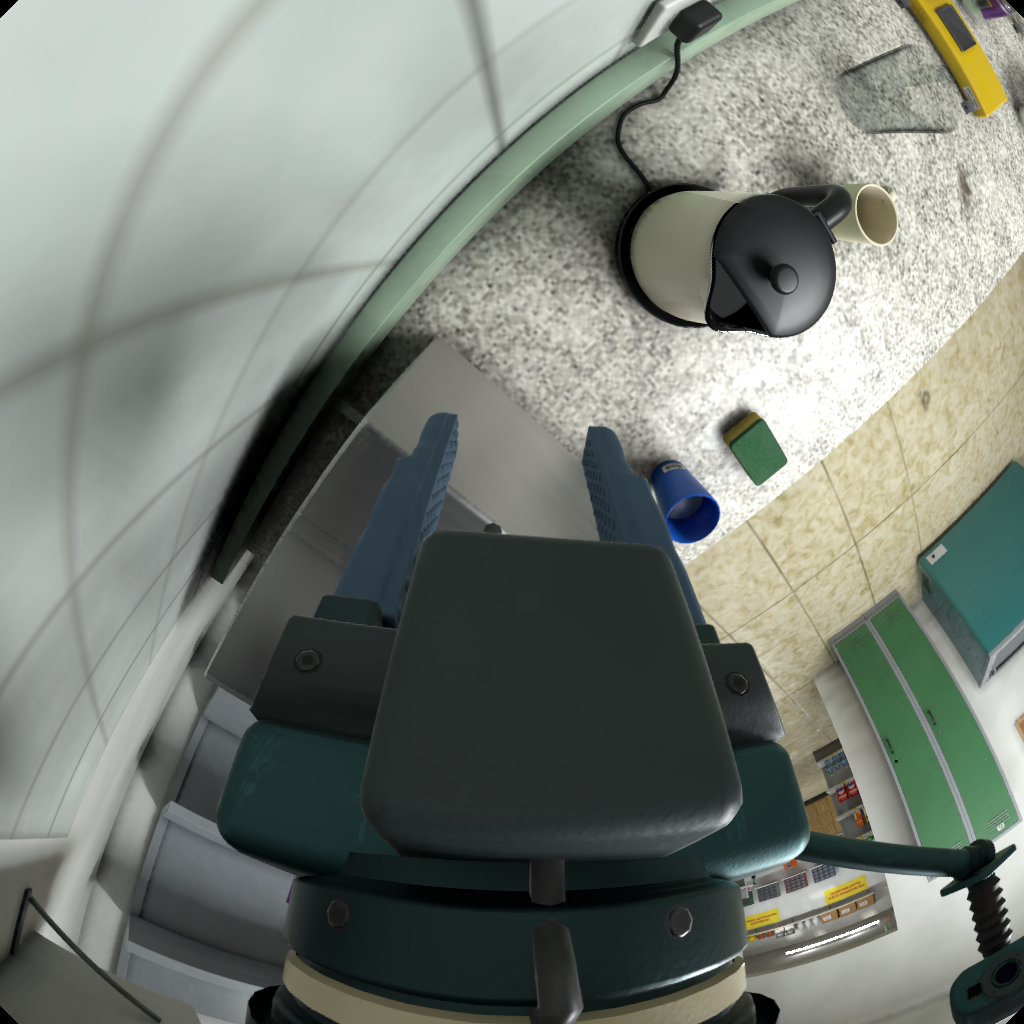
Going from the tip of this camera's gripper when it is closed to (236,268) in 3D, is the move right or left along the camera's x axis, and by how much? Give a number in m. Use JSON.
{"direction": "left", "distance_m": 0.113}

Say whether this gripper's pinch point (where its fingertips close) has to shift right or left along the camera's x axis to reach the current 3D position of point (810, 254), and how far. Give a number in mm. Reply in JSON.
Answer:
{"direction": "right", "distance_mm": 226}

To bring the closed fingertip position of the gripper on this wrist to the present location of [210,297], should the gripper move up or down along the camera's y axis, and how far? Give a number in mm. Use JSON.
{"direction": "up", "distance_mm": 55}

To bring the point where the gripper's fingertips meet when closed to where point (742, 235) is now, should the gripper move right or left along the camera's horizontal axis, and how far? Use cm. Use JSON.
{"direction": "right", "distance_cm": 16.3}

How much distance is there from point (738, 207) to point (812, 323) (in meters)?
0.113

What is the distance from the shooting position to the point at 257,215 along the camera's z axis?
11.0 cm

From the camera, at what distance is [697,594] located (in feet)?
6.543

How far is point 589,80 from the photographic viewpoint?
0.254 m

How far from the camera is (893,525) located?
5.688 feet

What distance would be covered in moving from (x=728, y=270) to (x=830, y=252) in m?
0.101

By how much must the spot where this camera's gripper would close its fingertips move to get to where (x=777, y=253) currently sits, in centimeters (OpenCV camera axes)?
(19.3, -16.3, 6.9)

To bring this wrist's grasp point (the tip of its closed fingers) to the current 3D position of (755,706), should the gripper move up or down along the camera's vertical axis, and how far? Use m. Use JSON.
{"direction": "down", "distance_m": 0.060}

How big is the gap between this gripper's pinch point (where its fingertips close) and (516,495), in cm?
18.7

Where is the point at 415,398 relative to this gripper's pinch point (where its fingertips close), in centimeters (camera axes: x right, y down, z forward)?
(-8.1, -6.1, 16.2)

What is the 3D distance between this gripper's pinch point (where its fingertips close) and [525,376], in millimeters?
386

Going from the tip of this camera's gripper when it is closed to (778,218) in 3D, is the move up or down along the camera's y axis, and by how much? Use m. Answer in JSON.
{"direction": "up", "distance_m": 0.188}

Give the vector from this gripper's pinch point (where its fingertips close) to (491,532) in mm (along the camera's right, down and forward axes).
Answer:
(-6, 32, -111)

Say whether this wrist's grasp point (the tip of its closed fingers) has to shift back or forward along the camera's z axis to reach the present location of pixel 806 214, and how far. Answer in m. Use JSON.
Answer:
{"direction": "forward", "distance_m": 0.050}

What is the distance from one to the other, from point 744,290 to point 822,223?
9.9cm

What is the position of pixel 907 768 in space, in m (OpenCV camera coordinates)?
(2.184, 1.416, 1.328)
